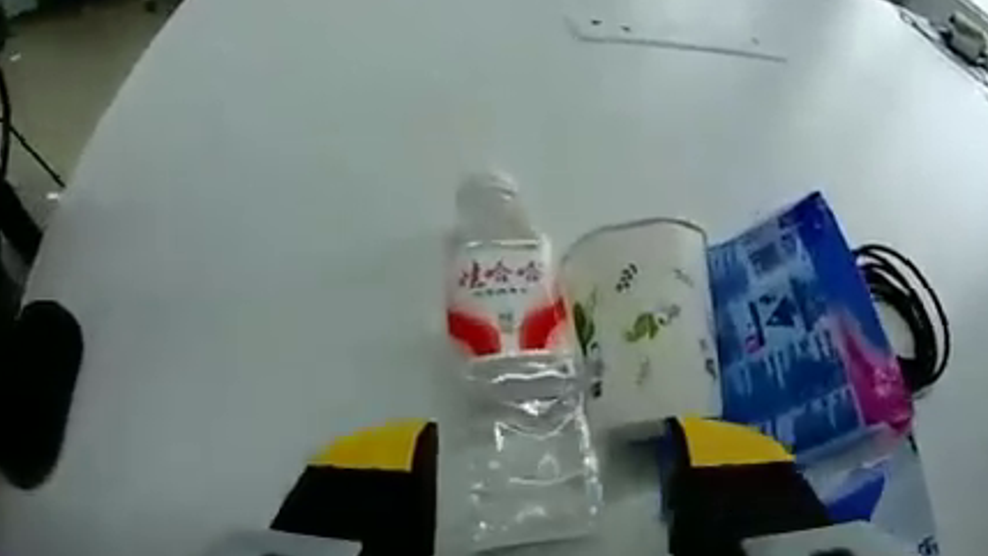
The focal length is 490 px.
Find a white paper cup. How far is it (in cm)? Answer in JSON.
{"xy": [638, 319], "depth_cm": 17.5}
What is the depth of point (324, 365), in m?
0.194
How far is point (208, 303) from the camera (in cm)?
19.8
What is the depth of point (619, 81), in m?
0.408
